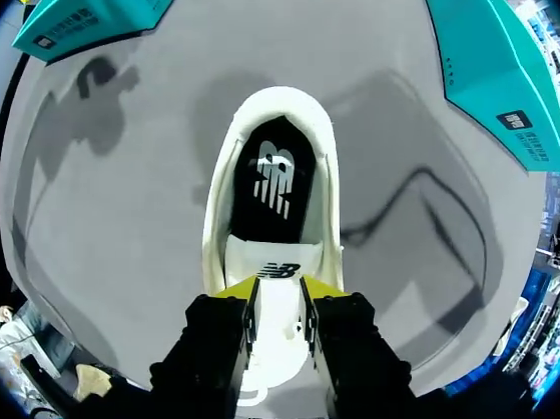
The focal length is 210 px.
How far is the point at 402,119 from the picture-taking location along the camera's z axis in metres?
0.199

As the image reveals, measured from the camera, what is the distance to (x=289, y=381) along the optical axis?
0.784ft

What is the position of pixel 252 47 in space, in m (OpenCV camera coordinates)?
(-0.030, -0.178, 0.183)

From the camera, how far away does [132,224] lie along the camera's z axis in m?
0.203

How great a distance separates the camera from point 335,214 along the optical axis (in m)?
0.114

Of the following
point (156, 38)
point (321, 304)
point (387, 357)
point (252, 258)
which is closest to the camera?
point (387, 357)

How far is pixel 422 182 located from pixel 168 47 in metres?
0.350

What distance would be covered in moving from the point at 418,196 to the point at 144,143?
0.318 meters

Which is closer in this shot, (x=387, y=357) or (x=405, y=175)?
(x=387, y=357)

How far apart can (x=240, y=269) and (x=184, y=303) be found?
157 mm

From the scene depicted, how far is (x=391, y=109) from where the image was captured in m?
0.198

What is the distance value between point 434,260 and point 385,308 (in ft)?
0.304

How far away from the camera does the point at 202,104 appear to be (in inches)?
7.48

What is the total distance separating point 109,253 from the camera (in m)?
0.206

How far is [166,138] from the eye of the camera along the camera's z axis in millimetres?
193

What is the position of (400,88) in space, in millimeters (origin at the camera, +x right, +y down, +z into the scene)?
(144, -143, 194)

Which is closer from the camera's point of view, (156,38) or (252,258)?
(252,258)

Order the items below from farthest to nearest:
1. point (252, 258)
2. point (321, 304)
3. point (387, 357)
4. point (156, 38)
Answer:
point (156, 38) > point (252, 258) > point (321, 304) > point (387, 357)

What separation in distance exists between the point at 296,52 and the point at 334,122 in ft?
0.302

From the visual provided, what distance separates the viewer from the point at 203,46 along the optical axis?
17.9cm

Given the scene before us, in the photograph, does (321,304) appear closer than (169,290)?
Yes

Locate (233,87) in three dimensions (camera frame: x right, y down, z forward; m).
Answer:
(-0.048, -0.125, 0.189)

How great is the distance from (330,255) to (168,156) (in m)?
0.184
